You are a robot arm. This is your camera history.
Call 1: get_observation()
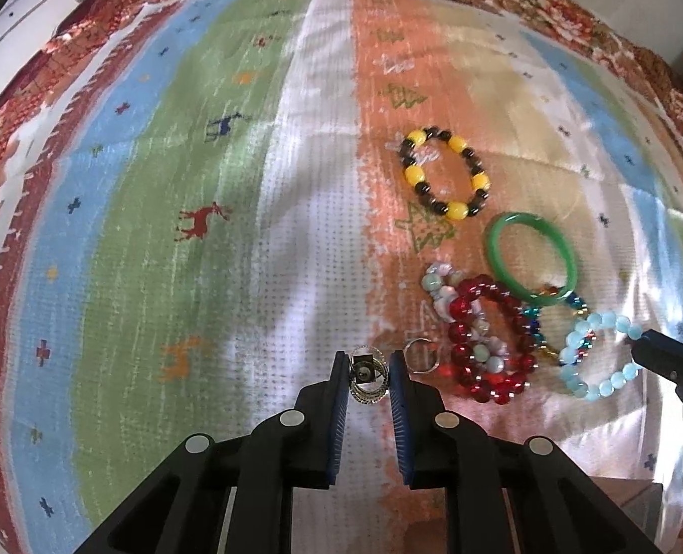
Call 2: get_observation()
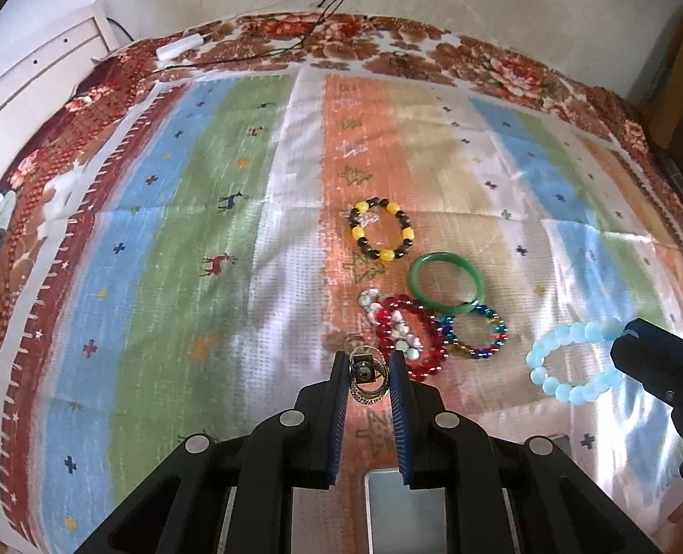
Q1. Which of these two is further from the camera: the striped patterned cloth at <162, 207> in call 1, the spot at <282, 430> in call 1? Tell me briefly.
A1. It's the striped patterned cloth at <162, 207> in call 1.

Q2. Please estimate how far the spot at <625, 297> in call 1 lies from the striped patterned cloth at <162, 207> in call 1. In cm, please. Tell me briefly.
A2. It's about 37.1 cm.

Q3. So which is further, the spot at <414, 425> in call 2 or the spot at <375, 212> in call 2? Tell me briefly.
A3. I'd go with the spot at <375, 212> in call 2.

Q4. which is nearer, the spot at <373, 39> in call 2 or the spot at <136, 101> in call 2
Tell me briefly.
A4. The spot at <136, 101> in call 2.

